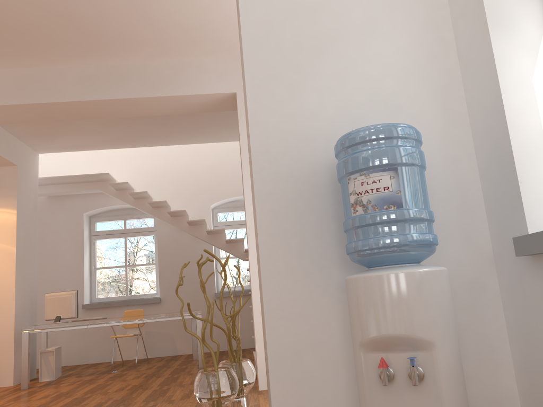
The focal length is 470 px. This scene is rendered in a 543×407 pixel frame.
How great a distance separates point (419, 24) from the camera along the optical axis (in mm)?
2485

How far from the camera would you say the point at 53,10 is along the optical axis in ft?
13.2

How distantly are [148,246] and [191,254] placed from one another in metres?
2.45

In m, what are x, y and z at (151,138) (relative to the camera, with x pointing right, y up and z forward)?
(-1.85, 1.00, 7.24)

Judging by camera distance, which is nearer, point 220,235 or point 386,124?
point 386,124

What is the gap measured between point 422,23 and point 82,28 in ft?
10.4

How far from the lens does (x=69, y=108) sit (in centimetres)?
501

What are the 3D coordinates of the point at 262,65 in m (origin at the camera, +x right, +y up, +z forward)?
(-0.05, 0.70, 2.38)

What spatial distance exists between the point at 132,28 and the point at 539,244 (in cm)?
388

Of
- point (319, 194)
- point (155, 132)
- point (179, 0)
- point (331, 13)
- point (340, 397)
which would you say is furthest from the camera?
point (155, 132)

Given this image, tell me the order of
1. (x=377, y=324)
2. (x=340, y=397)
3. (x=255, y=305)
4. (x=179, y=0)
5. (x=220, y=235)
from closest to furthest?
1. (x=377, y=324)
2. (x=340, y=397)
3. (x=179, y=0)
4. (x=255, y=305)
5. (x=220, y=235)

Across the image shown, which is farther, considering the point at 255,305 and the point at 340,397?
the point at 255,305

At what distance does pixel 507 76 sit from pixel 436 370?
1.33 m

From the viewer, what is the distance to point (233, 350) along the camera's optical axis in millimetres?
2365

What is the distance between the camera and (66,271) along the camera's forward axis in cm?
832

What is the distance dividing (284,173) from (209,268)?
6.45 m

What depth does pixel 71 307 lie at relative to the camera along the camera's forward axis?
20.9ft

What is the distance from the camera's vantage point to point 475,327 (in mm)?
2182

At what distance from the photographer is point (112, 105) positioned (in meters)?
5.02

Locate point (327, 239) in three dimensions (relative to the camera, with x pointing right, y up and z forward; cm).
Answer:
(26, -17, 222)

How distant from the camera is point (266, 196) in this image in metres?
2.25

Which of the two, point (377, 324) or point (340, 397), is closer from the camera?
point (377, 324)

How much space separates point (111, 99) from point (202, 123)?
203 cm
